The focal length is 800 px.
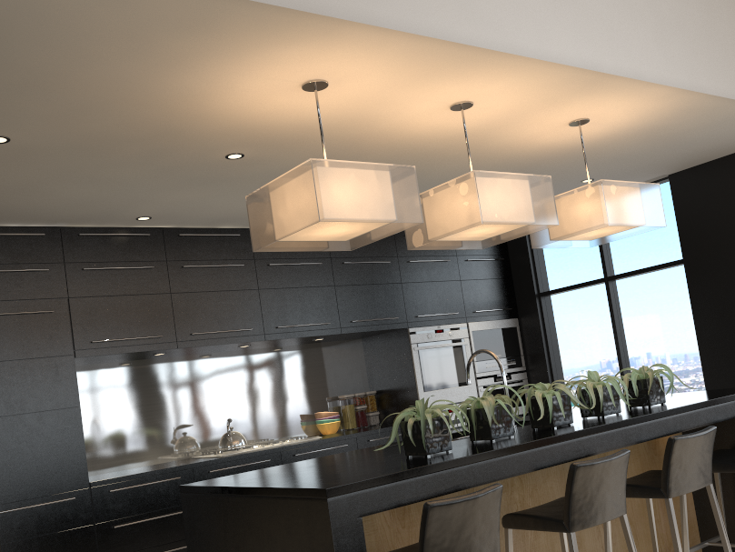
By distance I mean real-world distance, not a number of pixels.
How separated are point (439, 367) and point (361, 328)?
900 mm

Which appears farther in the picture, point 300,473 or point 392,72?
point 392,72

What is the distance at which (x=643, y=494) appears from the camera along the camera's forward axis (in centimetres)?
370

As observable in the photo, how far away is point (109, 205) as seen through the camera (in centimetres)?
508

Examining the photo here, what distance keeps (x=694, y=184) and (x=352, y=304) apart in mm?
2884

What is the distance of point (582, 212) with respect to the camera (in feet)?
14.5

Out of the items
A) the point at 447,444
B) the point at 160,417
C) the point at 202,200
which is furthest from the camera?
the point at 160,417

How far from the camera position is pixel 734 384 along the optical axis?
242 inches

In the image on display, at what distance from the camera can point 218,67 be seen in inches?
130

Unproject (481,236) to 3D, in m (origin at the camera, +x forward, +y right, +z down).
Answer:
(4.23, 0.60, -0.20)

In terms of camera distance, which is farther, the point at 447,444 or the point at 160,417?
the point at 160,417

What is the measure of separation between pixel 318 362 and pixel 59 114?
13.3 feet

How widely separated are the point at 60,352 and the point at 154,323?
0.68m

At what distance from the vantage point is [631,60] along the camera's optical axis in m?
4.18

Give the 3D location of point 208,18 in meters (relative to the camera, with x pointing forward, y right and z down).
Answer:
(2.89, -0.56, -0.90)

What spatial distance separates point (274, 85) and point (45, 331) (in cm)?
259

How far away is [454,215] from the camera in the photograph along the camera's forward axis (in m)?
3.85

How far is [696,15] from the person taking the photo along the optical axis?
4672 millimetres

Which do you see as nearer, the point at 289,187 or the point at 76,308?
the point at 289,187

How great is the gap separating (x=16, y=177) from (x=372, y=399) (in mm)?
3908

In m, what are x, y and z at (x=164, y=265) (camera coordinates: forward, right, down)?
(5.75, -1.45, -0.08)

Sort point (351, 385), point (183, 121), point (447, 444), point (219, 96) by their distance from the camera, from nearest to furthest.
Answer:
point (447, 444) < point (219, 96) < point (183, 121) < point (351, 385)

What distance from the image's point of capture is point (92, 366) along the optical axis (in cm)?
598
